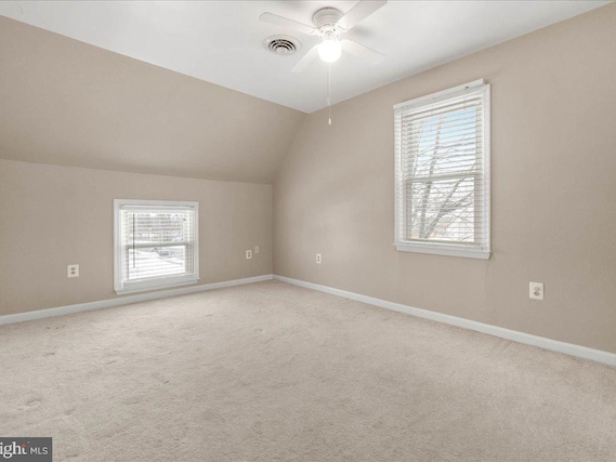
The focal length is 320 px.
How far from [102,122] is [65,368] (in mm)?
2322

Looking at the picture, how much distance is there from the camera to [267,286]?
4.71 metres

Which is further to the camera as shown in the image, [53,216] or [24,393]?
[53,216]

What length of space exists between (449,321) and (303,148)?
2.93 metres

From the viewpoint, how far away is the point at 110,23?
2.38 metres

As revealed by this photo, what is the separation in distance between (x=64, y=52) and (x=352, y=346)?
332cm

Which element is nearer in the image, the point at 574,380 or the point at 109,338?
the point at 574,380

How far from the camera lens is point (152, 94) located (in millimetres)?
3243

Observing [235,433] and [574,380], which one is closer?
[235,433]

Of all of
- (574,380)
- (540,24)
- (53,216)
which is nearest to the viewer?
(574,380)

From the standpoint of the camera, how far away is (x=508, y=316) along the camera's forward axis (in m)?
2.57

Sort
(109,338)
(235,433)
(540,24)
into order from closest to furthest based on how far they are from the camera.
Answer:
(235,433) → (540,24) → (109,338)

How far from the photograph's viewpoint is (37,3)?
217 centimetres

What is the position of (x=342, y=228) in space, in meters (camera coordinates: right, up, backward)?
(0.45, 0.03, -3.99)

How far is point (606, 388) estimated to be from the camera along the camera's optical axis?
5.95 ft

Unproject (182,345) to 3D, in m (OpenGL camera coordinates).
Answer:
(-1.00, -0.92, -2.59)

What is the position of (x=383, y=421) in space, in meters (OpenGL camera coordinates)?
(0.39, -0.97, -1.59)

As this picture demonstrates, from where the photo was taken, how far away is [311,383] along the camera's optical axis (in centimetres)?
198

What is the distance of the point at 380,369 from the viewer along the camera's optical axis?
2.13 meters

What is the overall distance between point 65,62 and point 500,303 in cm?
416

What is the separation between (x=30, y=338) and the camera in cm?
281

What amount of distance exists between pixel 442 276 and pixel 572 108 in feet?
5.48

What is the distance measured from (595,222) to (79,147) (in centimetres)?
462
